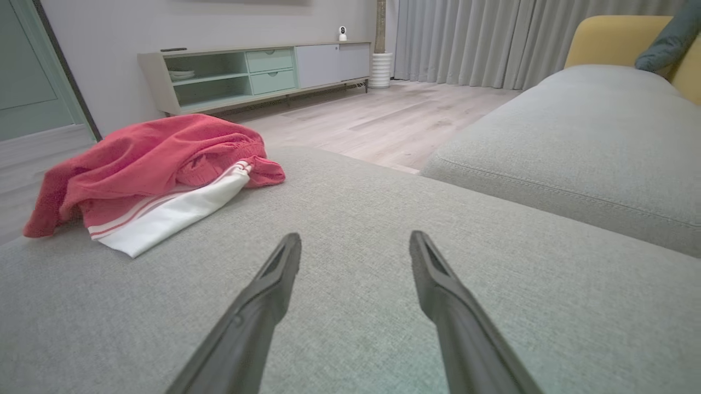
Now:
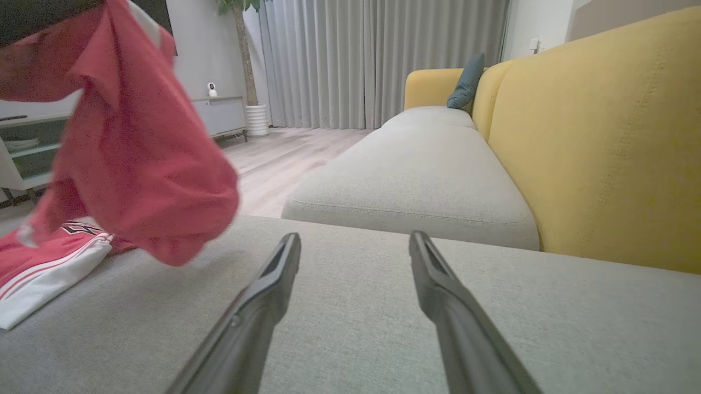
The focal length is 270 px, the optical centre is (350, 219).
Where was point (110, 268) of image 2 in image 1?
[245, 204]
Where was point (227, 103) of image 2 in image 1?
[355, 49]
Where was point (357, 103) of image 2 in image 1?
[499, 56]
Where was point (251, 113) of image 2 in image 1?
[376, 62]
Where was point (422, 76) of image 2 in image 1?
[601, 25]
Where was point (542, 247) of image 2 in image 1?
out of view
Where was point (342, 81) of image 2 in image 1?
[486, 28]
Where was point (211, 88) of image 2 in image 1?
[342, 32]
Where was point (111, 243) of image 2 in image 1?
[249, 174]
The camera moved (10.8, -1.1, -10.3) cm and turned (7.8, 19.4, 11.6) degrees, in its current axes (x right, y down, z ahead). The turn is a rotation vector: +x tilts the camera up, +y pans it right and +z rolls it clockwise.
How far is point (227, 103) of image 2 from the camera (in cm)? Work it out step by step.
Match in image 1: (355, 49)
Lens distortion: small
Without the rotation = (355, 49) rotated by (-7.8, -19.4, -11.6) degrees = (233, 98)
Parallax in x = 233 − 227 = 6 px, too small to triangulate
Depth by eye ≈ 275.3 cm
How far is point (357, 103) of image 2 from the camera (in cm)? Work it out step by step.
Match in image 1: (499, 56)
Lens distortion: small
Without the rotation = (499, 56) rotated by (-7.8, -19.4, -11.6) degrees = (364, 101)
Parallax in x = 364 − 357 = 7 px, too small to triangulate
Depth by eye ≈ 362.6 cm
